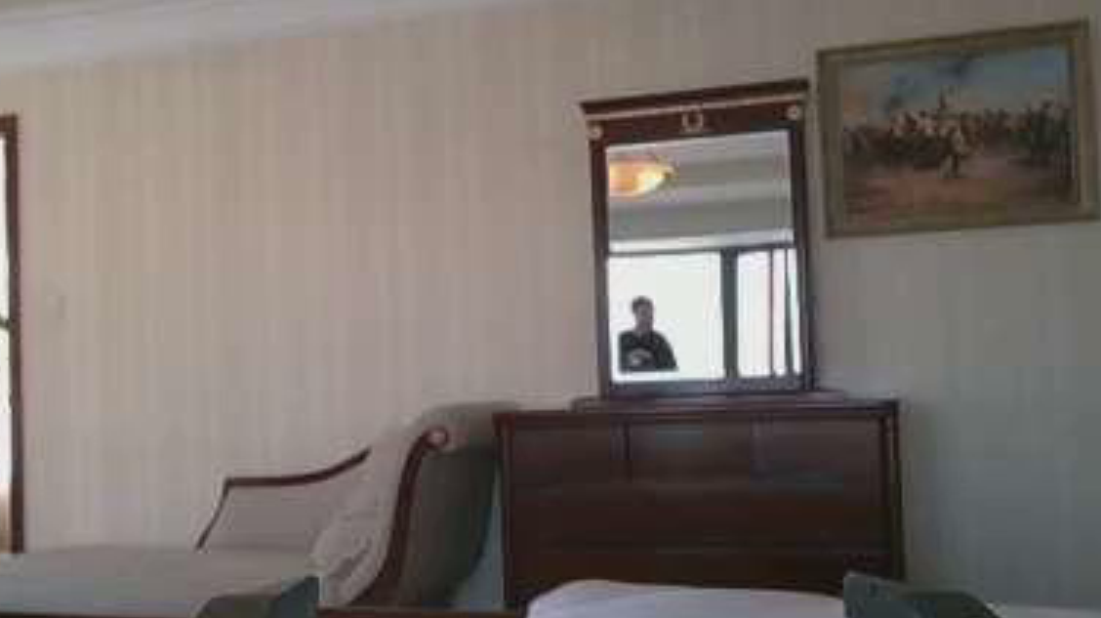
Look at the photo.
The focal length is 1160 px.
Tell me how wide the framed painting is. I need it in metres. Answer in a sentence.
In reality, the framed painting is 0.78 meters wide.
Give the depth of the framed painting relative to the camera. I need it in metres. Answer in a sentence.
From where the picture was taken, the framed painting is about 3.54 meters away.
